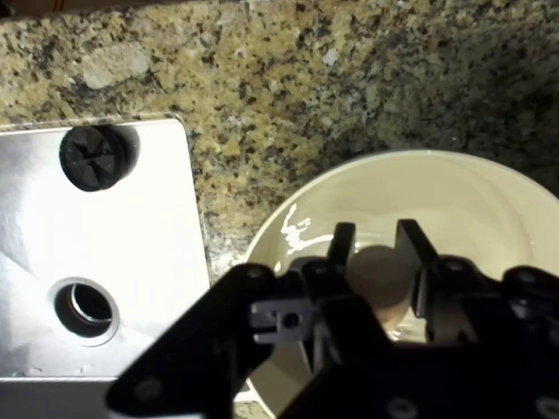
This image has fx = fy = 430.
viewer distance to the surface at (303, 284) = 11.8 centimeters.
point-to-point distance the surface at (427, 229)–the surface at (159, 194) = 34.9 centimeters.
viewer distance to the surface at (266, 238) = 30.2 centimeters.
camera depth of the surface at (394, 217) = 36.1 centimeters.
estimated depth of the surface at (427, 229) = 36.1 centimeters.
